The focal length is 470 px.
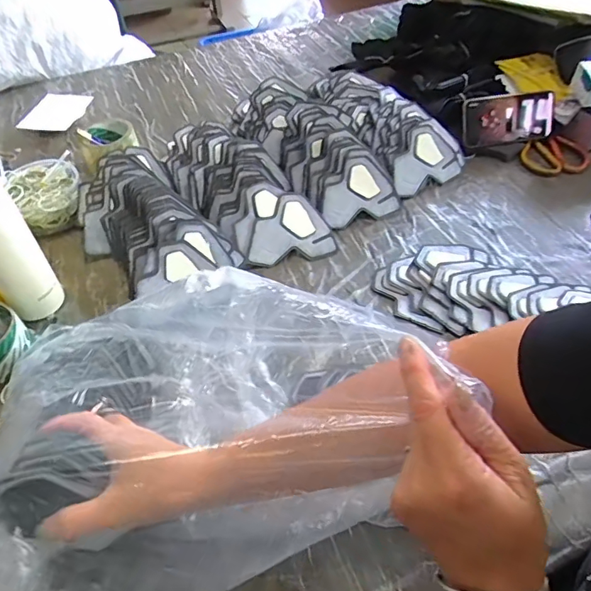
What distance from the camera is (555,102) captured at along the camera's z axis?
2.666ft

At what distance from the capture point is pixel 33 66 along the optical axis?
3.228ft

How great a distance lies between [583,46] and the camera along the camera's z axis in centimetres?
87.4

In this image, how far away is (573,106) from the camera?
2.628 ft

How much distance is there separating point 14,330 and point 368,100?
2.128ft

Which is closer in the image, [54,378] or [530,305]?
[54,378]

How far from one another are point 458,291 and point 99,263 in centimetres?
50.2

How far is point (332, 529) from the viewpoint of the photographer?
1.068 feet

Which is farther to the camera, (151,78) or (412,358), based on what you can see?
(151,78)

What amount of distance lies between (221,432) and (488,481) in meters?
0.32

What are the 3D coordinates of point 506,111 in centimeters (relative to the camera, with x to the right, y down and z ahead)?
(37.0, -32.3, 82.0)

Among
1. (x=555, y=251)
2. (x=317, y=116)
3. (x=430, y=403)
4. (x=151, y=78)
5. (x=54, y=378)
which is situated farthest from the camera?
(x=151, y=78)

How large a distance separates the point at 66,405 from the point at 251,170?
422mm

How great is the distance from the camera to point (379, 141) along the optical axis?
78.7 cm

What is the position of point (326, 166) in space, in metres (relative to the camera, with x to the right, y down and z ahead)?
(0.048, -0.198, 0.717)

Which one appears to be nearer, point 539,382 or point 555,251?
point 539,382

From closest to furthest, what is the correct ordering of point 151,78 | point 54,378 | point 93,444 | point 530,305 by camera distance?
point 93,444 < point 54,378 < point 530,305 < point 151,78

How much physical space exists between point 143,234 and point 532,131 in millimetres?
688

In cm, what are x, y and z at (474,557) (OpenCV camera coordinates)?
(9.3, 13.6, 24.4)

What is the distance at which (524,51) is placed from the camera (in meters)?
0.93

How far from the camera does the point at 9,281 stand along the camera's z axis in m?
0.57

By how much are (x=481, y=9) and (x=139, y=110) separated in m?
0.73

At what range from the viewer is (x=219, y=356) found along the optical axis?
1.688 feet
